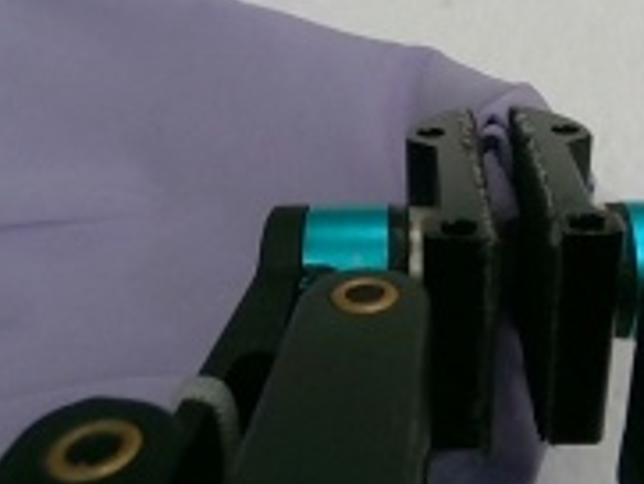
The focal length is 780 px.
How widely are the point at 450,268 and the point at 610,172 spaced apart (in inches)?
3.03

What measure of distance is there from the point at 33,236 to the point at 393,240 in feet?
0.34

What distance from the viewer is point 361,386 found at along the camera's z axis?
63 mm

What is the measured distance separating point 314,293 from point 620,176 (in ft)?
0.30

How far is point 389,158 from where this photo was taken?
14.5 cm

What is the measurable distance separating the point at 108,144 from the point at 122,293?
3.6 cm

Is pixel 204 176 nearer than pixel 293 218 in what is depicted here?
No

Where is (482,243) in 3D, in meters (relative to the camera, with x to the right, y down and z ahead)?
(0.018, 0.000, 0.083)

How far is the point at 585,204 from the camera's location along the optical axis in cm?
8.7

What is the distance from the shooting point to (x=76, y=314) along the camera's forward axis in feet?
0.52

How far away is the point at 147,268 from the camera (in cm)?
15.9

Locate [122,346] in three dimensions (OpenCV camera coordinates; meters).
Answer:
(-0.036, 0.019, 0.150)

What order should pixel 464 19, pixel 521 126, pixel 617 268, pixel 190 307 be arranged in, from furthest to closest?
pixel 464 19 > pixel 190 307 > pixel 521 126 > pixel 617 268

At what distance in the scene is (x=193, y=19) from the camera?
0.17 meters

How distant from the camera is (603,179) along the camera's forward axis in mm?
146

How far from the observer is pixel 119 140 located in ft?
0.57

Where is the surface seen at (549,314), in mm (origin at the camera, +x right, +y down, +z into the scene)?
(26, 8, 86)

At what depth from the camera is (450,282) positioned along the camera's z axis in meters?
0.09

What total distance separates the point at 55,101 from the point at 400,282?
0.423 ft

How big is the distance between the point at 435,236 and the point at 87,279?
0.10 m

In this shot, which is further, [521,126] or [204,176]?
[204,176]

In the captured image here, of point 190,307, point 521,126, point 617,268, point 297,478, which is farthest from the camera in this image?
point 190,307

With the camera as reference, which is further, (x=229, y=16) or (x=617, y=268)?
(x=229, y=16)
